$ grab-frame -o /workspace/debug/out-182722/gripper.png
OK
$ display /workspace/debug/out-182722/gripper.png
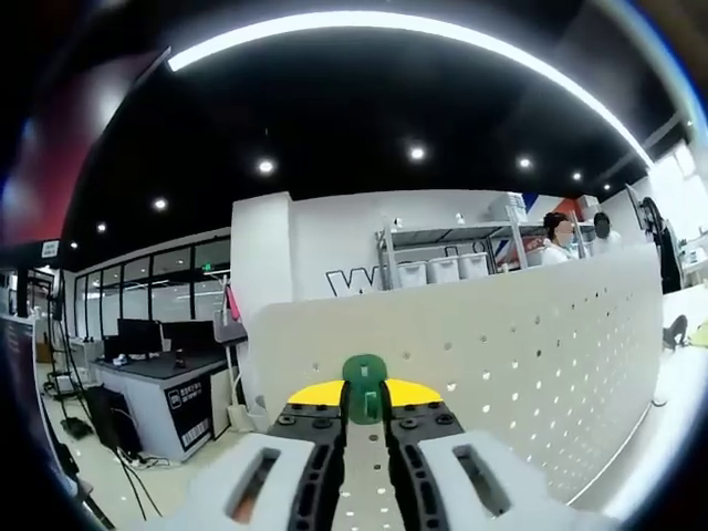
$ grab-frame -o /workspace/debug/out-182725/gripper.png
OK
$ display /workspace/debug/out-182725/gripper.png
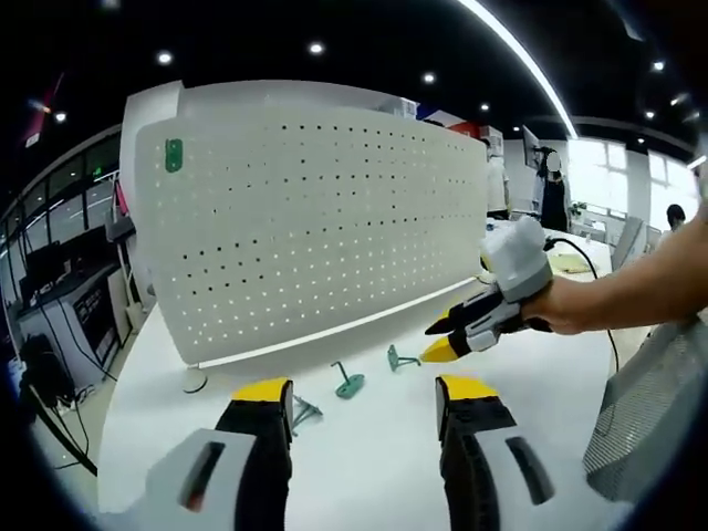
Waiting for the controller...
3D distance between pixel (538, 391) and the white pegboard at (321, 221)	0.393 m.
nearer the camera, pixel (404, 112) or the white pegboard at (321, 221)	The white pegboard at (321, 221).
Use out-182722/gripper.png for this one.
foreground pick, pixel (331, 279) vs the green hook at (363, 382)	The green hook at (363, 382).
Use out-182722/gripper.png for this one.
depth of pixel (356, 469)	0.111 m.
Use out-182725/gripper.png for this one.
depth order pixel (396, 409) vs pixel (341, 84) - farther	Pixel (341, 84).
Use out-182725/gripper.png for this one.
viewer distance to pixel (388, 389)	0.268 m.
